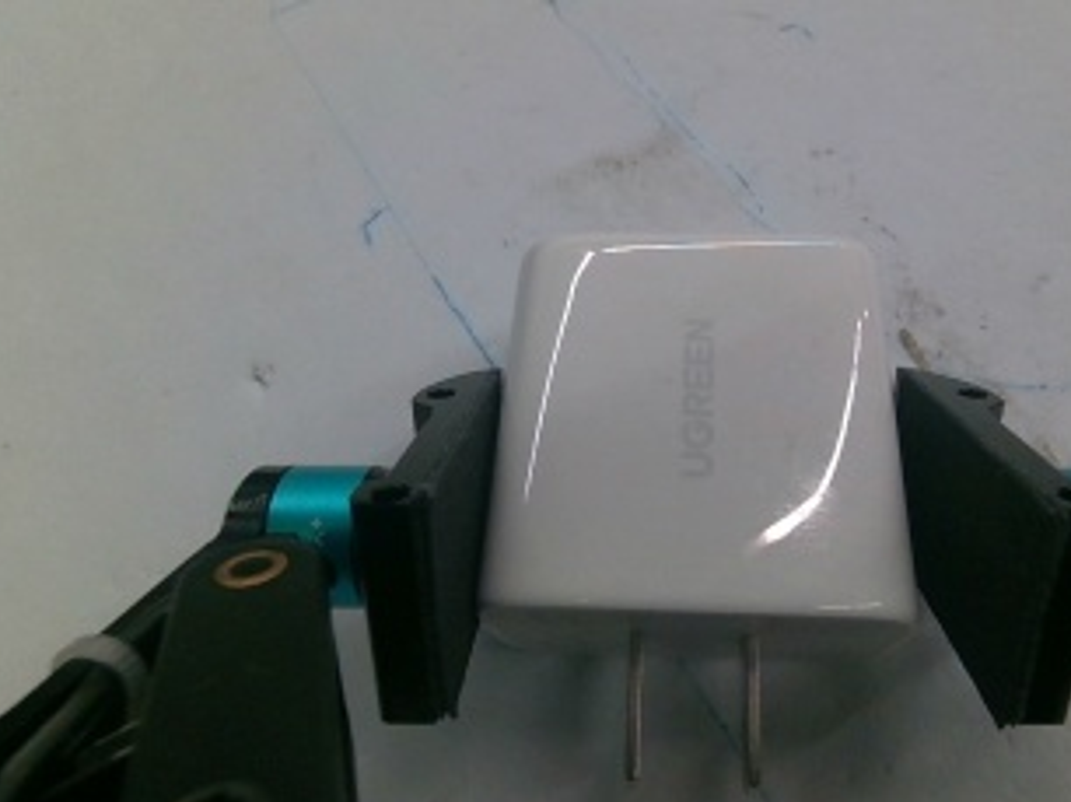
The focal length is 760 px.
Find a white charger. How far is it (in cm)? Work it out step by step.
Position in the image: (698, 523)
Endpoints: (491, 511), (904, 511)
Size in pixels = 904 − 491 = 413 px
Real size ≈ 4.4 cm
Depth = focal length × real size ÷ size in pixels = 760 × 4.4 ÷ 413 = 8.1 cm
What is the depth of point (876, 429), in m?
0.085
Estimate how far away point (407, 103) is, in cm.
15.2
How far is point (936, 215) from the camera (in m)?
0.134
